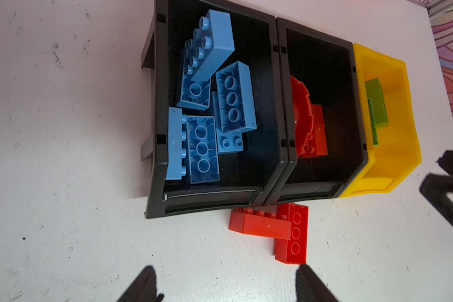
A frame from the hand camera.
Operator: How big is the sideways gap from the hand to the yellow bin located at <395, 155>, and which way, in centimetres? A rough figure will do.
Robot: 26 cm right
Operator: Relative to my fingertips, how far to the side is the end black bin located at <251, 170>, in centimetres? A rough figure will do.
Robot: 3 cm right
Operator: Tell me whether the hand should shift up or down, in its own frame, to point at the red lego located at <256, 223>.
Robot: down
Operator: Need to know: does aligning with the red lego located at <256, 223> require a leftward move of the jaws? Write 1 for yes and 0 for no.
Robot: 0
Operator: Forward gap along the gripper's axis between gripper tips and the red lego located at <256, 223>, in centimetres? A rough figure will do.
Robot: 13 cm
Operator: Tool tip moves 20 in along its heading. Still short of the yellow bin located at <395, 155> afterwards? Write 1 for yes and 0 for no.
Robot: 0
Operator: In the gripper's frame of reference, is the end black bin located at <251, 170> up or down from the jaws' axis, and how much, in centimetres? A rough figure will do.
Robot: 5 cm down
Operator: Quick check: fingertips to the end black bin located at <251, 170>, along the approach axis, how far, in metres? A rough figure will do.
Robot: 0.15 m
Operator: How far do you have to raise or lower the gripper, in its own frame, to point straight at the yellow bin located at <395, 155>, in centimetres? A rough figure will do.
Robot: 9 cm down
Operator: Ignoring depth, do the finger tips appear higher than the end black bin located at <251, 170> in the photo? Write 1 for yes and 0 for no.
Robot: 0
